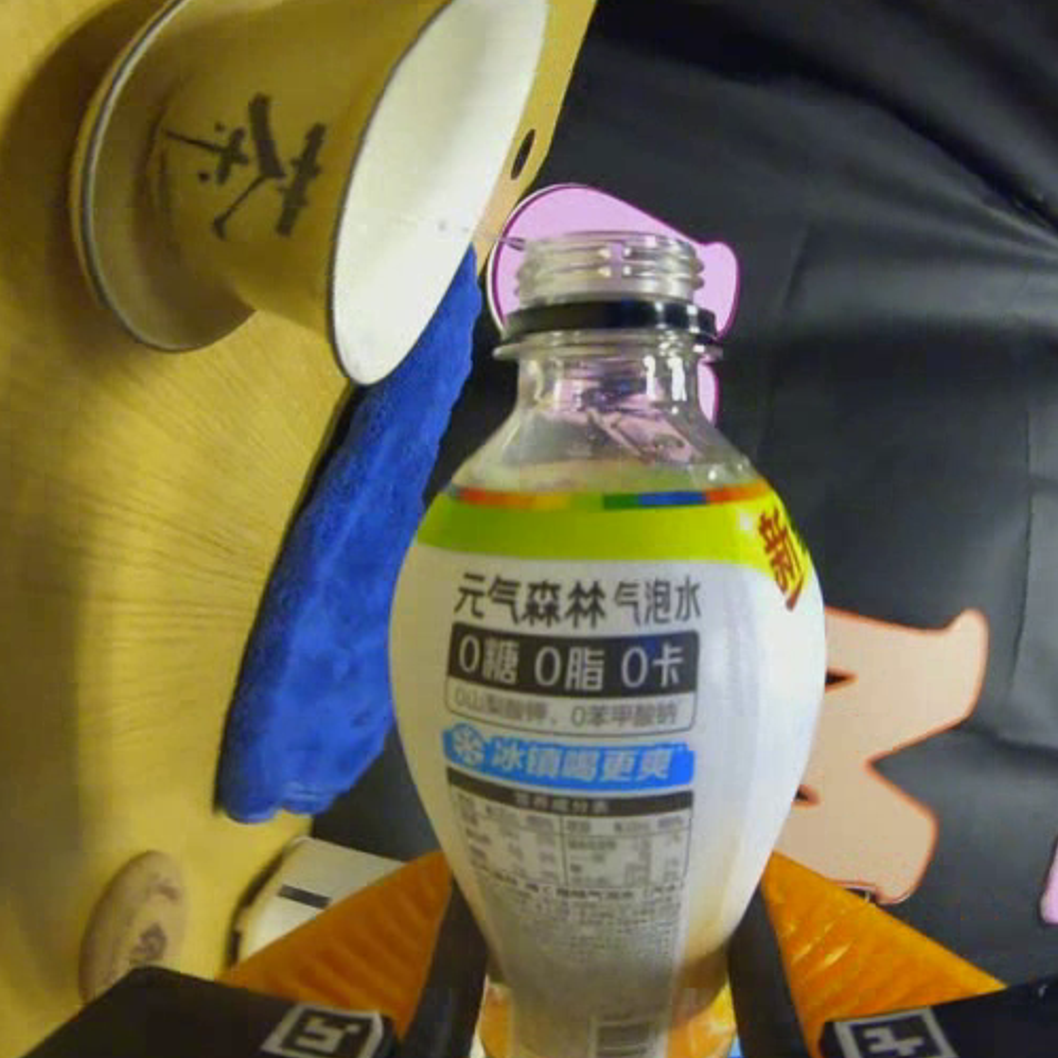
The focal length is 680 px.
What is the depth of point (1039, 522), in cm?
78.6
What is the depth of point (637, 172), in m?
0.74
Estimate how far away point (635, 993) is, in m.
0.09
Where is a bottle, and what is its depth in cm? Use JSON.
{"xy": [607, 643], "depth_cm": 7.1}
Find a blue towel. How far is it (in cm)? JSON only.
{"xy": [325, 575], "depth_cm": 27.5}
